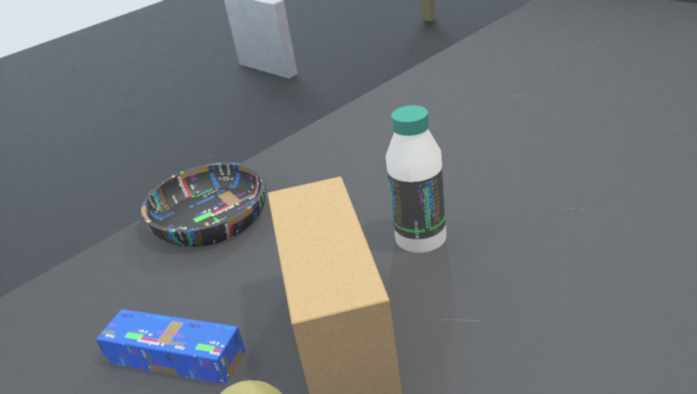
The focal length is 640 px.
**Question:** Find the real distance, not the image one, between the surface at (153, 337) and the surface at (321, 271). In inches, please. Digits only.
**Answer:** 6.4

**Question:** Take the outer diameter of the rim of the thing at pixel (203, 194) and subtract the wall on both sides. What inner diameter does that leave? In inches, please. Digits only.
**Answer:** 4.7

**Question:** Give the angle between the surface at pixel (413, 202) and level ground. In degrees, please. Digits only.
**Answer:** 90

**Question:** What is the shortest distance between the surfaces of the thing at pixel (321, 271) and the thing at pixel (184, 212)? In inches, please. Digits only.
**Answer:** 3.7

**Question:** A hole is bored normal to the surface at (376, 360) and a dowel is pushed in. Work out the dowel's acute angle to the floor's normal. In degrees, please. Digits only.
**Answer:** 90

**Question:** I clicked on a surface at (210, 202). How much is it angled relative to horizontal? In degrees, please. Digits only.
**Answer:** 0

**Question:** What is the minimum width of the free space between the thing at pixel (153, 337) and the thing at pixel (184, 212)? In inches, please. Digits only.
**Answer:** 4.1

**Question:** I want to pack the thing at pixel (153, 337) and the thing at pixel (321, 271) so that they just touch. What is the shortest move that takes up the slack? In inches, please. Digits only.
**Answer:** 1.7

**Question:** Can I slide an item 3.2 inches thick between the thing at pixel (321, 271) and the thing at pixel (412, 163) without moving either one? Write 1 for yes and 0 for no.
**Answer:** 0

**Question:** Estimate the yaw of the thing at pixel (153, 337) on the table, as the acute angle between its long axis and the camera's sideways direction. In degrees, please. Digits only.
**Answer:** 18

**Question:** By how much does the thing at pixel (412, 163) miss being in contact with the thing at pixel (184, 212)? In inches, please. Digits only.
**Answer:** 5.5

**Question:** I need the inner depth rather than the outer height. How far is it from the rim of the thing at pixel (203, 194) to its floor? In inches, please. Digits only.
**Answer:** 1.0

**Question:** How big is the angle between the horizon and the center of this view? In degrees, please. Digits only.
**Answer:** 33

